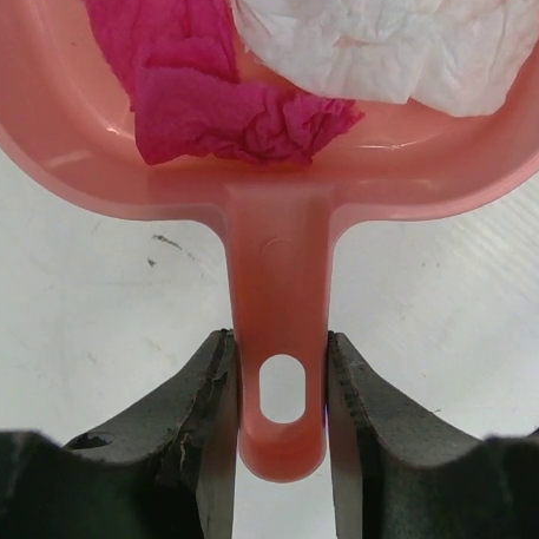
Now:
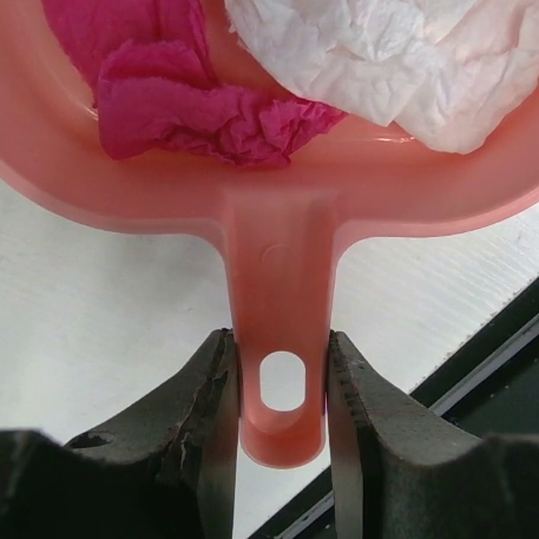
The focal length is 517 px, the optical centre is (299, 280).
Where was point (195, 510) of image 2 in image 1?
on the gripper
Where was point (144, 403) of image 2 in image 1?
on the gripper
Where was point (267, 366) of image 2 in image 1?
moved
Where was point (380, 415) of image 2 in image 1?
on the gripper
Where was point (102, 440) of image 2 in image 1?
on the gripper
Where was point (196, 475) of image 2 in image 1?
on the gripper
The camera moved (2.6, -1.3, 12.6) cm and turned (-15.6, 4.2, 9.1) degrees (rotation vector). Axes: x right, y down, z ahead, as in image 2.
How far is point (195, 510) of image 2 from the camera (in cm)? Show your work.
Match in image 1: it moves with the camera, so can't triangulate
Depth ~ 6.9 cm
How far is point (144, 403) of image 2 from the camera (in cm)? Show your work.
Match in image 1: it moves with the camera, so can't triangulate
Depth ~ 9.1 cm
